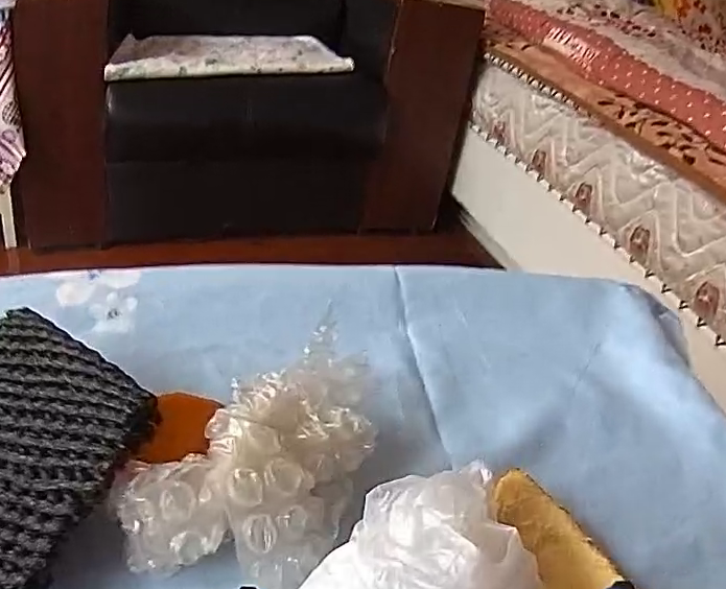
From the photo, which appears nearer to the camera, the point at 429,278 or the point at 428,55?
the point at 429,278

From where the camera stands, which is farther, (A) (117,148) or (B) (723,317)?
(A) (117,148)

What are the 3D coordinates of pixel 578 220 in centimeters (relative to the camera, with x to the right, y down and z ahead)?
(35.5, -13.3, 104.1)

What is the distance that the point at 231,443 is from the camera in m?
0.179

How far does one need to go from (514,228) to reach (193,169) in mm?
637

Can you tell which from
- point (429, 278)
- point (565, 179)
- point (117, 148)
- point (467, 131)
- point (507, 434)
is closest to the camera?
point (507, 434)

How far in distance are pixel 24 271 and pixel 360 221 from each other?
729 millimetres

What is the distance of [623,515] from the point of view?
22.1cm

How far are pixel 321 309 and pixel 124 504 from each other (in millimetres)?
152

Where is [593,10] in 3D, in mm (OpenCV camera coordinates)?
(488, -667, 1299)

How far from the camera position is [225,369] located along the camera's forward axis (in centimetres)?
26.5

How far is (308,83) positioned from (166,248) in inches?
17.16

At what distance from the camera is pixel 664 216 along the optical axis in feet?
2.765

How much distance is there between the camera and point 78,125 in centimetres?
112.9

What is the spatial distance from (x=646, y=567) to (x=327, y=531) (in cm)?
11.7

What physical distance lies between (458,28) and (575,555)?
48.48 inches

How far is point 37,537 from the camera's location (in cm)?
15.8

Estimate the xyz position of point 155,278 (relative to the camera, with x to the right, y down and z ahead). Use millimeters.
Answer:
(-98, -11, 296)

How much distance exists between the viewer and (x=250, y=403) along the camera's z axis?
192 millimetres

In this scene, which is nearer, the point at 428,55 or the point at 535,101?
the point at 535,101

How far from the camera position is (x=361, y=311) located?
0.304 metres

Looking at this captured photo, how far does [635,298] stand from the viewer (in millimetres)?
340

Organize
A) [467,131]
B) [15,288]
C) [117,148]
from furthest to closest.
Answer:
[467,131] → [117,148] → [15,288]
